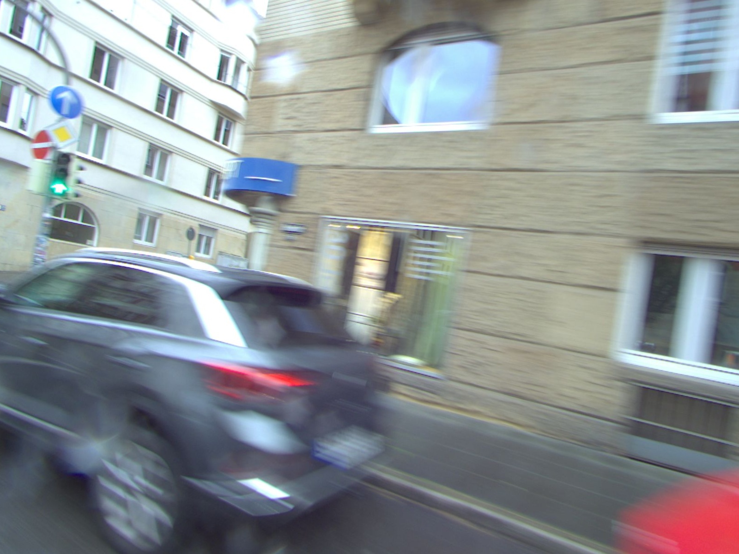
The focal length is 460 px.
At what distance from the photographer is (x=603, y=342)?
5388 millimetres

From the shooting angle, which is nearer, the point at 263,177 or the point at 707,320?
the point at 707,320

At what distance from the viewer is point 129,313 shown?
125 inches

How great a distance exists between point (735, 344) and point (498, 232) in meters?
3.13

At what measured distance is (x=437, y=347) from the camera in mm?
6925

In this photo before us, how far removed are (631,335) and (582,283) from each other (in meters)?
0.80

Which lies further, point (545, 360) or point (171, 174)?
point (171, 174)

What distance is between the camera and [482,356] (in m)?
6.06

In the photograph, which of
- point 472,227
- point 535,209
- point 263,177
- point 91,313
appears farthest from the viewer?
point 263,177

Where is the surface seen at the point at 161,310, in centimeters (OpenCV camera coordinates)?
(-116, 18, 252)

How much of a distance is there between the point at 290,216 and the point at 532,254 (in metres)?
4.14

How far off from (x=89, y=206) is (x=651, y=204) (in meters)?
22.4

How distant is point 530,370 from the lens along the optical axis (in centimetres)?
576

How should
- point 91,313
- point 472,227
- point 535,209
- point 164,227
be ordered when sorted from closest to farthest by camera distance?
point 91,313, point 535,209, point 472,227, point 164,227

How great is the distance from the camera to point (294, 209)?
7.95 meters

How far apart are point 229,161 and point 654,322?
7.23 meters

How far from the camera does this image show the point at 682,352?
533 cm

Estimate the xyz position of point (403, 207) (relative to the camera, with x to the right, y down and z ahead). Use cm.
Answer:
(51, -100, 695)

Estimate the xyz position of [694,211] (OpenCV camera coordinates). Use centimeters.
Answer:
(362, -70, 512)

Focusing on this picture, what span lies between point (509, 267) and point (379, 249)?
2391 millimetres

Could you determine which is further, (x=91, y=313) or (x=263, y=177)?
(x=263, y=177)

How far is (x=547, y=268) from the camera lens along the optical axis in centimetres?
580

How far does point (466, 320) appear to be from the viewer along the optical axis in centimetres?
623
